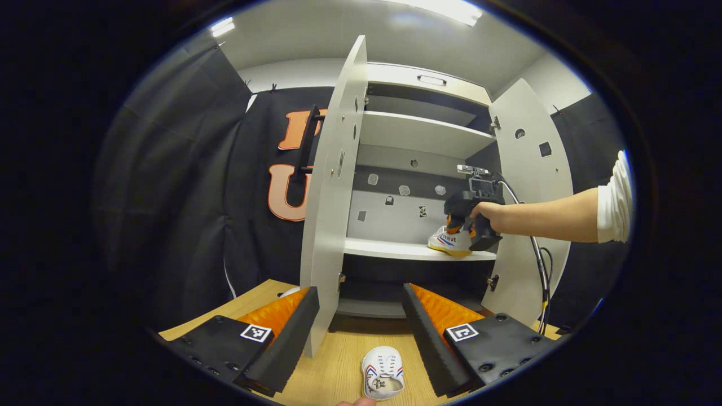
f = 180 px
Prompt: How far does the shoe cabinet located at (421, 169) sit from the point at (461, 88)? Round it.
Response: ~40 centimetres

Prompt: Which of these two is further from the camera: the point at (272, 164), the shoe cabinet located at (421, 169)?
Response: The point at (272, 164)

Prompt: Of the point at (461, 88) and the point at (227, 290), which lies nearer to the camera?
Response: The point at (461, 88)

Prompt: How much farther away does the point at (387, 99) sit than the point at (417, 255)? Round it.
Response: ~15 centimetres

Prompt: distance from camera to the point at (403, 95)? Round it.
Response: ~50 centimetres

